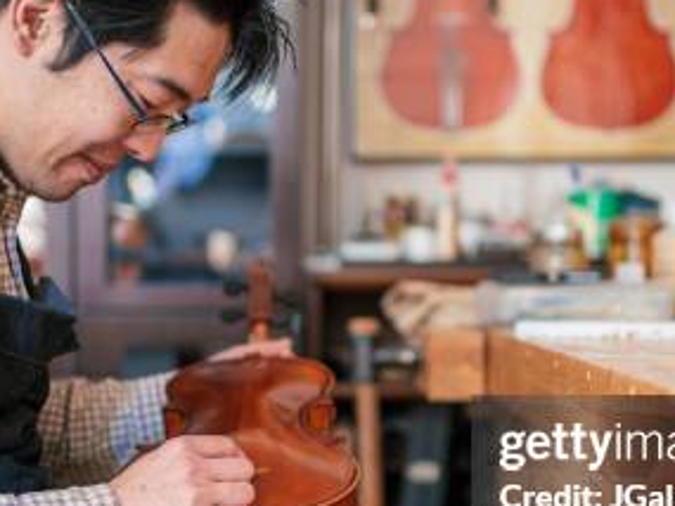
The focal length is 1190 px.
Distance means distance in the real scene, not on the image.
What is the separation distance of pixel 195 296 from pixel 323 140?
0.64 m

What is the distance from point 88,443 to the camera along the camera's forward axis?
164 cm

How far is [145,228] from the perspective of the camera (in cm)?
316

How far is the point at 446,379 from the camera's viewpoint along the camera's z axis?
2.10 m

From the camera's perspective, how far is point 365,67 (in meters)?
3.43

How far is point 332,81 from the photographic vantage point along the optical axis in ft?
11.3

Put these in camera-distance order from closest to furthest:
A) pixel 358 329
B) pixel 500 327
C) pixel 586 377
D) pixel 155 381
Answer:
pixel 586 377
pixel 155 381
pixel 500 327
pixel 358 329

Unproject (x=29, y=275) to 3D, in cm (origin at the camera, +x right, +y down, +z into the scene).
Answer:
(-37, 3, 145)

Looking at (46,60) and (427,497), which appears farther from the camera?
(427,497)

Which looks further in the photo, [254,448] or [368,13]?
[368,13]

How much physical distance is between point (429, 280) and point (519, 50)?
0.81 m

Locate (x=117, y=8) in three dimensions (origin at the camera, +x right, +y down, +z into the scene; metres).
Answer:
(-0.22, -0.25, 1.21)

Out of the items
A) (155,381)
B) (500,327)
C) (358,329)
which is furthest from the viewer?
(358,329)

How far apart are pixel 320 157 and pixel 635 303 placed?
1.62 meters

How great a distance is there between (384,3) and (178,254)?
951 millimetres

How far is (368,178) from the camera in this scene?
3.49 meters

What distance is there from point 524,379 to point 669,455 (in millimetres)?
711

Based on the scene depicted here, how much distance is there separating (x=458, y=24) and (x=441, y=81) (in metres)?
0.17

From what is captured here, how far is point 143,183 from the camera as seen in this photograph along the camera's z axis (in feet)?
10.5

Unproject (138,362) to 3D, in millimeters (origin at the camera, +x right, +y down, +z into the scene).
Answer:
(-510, 283, 3035)

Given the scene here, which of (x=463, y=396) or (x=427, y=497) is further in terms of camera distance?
(x=427, y=497)

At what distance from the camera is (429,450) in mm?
3095

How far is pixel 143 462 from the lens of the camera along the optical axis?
1099 millimetres
